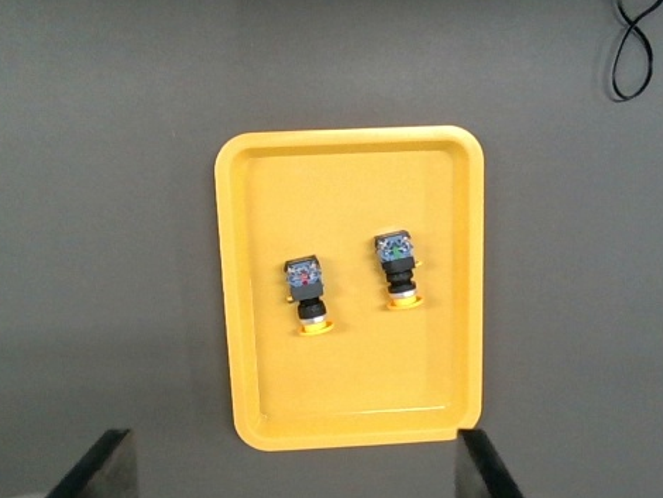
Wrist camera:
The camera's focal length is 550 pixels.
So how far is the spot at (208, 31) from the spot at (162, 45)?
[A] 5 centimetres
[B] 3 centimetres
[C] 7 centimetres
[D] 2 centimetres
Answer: [A] 5 centimetres
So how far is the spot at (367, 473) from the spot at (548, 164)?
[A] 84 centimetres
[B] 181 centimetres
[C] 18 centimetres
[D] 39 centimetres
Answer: [D] 39 centimetres
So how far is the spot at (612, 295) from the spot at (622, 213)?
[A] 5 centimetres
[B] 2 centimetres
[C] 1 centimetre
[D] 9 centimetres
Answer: [D] 9 centimetres
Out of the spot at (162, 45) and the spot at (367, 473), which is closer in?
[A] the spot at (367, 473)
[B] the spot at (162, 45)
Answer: [B] the spot at (162, 45)
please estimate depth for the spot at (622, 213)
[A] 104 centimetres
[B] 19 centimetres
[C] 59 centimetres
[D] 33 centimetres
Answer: [C] 59 centimetres
